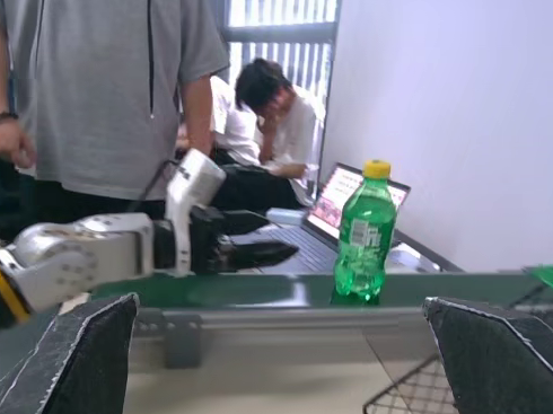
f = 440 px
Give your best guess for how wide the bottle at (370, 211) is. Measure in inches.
Approximately 2.3 in.
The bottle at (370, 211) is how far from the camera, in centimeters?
49.3 cm or so.
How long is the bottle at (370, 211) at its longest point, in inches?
Best guess, 6.3 in.
